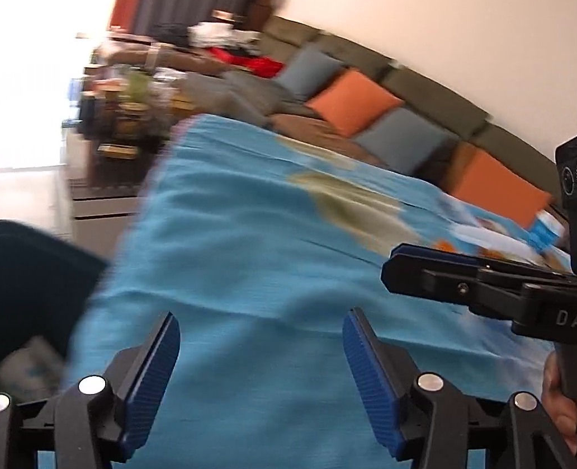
Q1. Measure how far the spot at pixel <501, 226> and the spot at pixel <377, 69> are from each other. (in centimetres) Leave out the unit.
A1. 180

Q2. Is the spot at pixel <266, 323> at a shallower depth than the spot at pixel <127, 191>? Write 1 for yes and 0 for no.
A2. 1

Q3. Please report the distance between the lens and the spot at pixel <343, 119>. (in centimetres) Leave out the unit.
A3. 188

Q4. Now find how far the spot at pixel <42, 0> is from the spot at pixel <343, 119>. (in centimetres) Leave out the unit.
A4. 319

Q5. Estimate the distance between the camera and the spot at pixel <42, 0>. (in centimetres) Leave out the unit.
A5. 212

Q6. Between the spot at pixel <501, 226> and the spot at pixel <457, 109>, which is further from where the shot was taken?
A6. spot at pixel <457, 109>

Q7. Need depth of the spot at pixel <377, 69> from the camera. (in centimetres) Leave out the unit.
A7. 199

